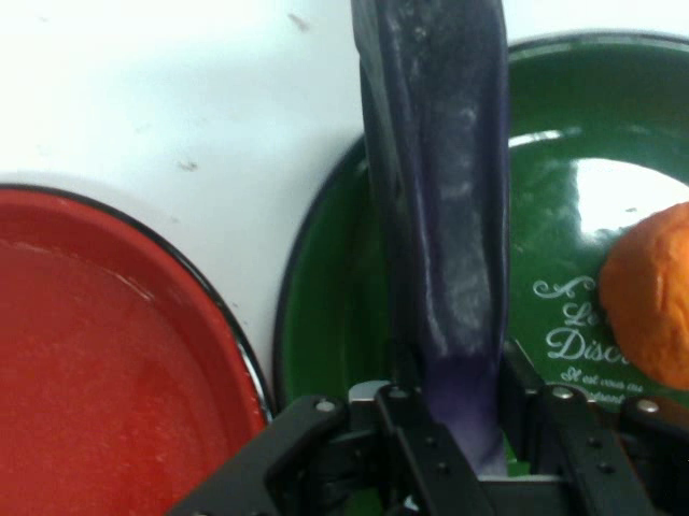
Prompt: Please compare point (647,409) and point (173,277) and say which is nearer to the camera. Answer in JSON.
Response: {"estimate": "point (647,409)"}

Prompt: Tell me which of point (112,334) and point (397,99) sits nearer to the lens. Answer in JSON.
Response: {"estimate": "point (397,99)"}

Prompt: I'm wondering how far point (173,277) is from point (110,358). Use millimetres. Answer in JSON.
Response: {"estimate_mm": 55}

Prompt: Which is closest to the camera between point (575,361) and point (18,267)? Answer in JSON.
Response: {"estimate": "point (575,361)"}

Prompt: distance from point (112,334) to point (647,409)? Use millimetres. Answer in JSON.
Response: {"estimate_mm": 204}

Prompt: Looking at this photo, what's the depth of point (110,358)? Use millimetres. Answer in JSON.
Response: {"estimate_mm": 264}

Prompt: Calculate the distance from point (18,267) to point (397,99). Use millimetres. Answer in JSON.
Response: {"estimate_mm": 196}

